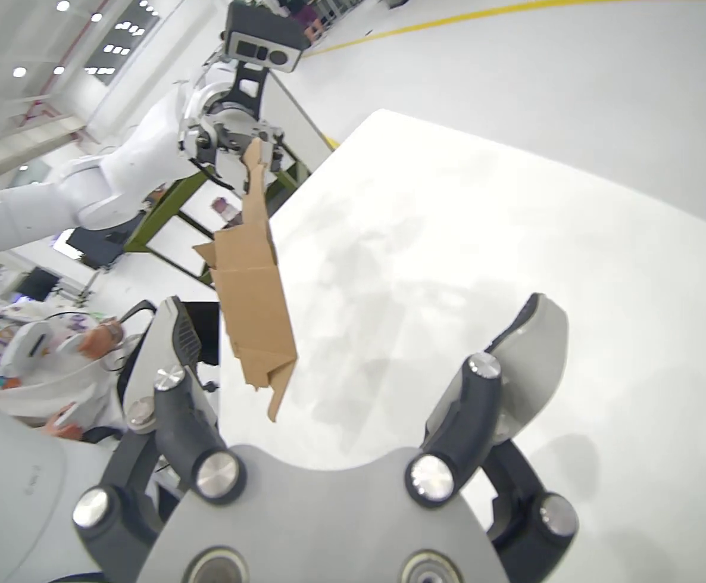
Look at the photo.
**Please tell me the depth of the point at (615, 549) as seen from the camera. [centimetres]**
16.1

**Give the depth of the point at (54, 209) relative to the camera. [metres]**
0.391

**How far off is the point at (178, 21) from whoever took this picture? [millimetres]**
4308

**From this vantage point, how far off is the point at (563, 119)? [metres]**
1.059

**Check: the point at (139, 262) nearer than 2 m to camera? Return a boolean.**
False

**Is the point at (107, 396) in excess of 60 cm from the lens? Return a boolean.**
True

